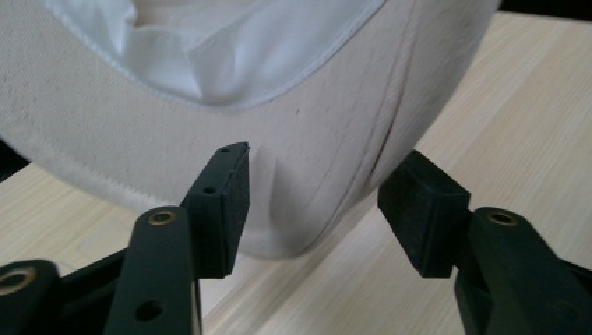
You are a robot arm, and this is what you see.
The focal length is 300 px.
Prompt: Let me know the depth of point [546, 76]. Answer in centimetres. Round it. Write numbers in words.
Response: Twenty-seven centimetres

Prompt: Estimate the camera's range to point [497, 92]. Answer in centimetres. Round it. Write numbers in words.
Response: Twenty-seven centimetres

Prompt: What's the range from the camera to point [388, 101]? Answer in centimetres. Round it. Write numbers in words.
Response: Eight centimetres

Prompt: Depth reading at point [178, 123]? Answer in centimetres. Round it. Write numbers in words.
Response: Fifteen centimetres

Prompt: Point [546, 76] and point [521, 126]: distance? Answer in centimetres. Round it. Write numbers in words.
Response: Seven centimetres

Prompt: What depth does the camera see point [265, 233] at? Answer in centimetres. Round it. Write numbers in words.
Response: Fourteen centimetres

Prompt: Tell me which of point [305, 166] and point [521, 126] is more distant from the lens.
Response: Point [521, 126]

